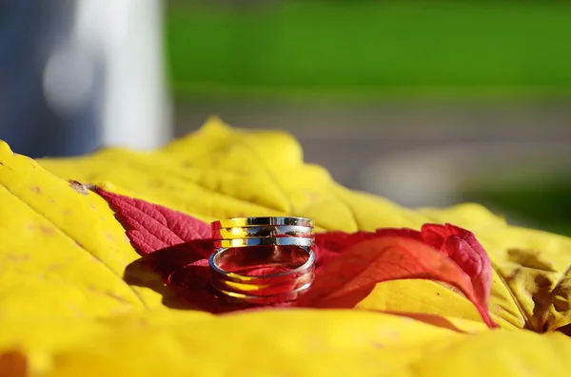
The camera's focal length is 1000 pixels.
**Question:** how long is the thing, the silver ring band at (262, 222)
**Answer:** 21 millimetres

**Question:** Depth estimate for the silver ring band at (262, 222), please.
**Answer:** 208 millimetres

